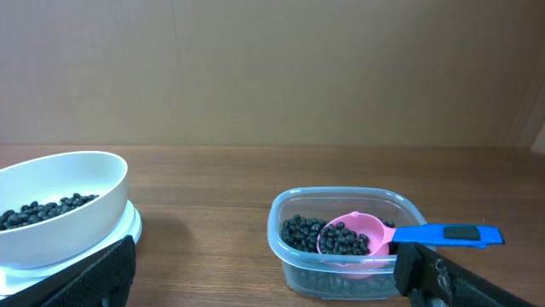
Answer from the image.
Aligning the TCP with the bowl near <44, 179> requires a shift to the left.
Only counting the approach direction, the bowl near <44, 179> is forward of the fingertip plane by 24.3 centimetres.
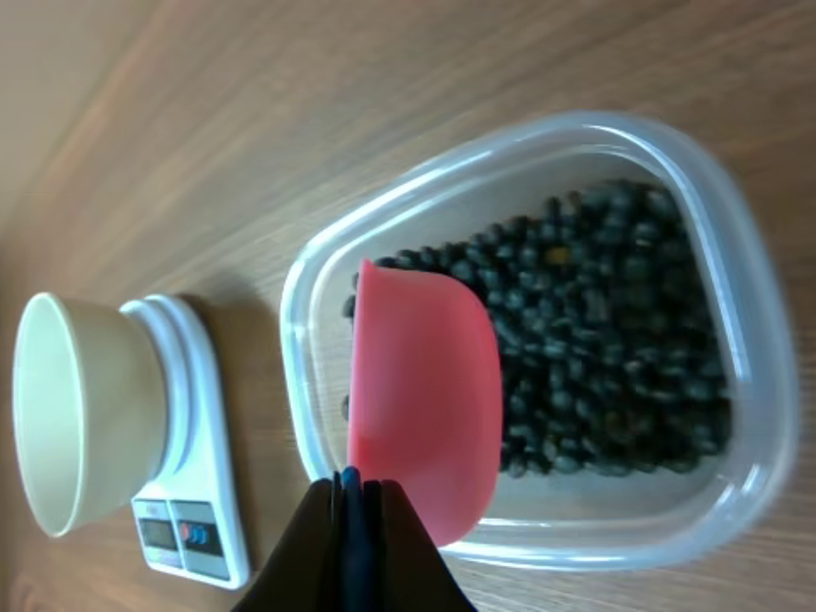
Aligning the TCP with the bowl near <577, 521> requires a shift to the right.
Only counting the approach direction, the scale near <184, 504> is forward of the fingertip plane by 23.6 centimetres.
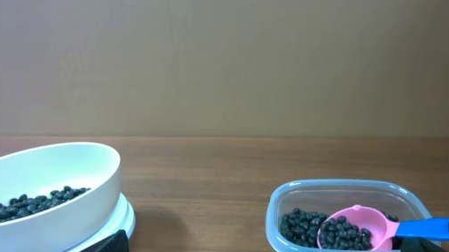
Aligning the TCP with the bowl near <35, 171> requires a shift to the left.
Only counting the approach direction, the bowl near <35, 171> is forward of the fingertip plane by 24.4 centimetres.
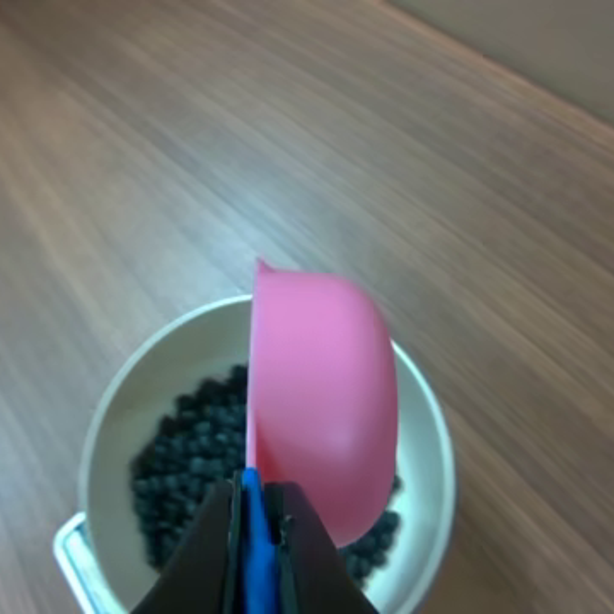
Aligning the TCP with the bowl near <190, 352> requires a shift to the left.
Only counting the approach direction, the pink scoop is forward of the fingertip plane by 3.4 centimetres.
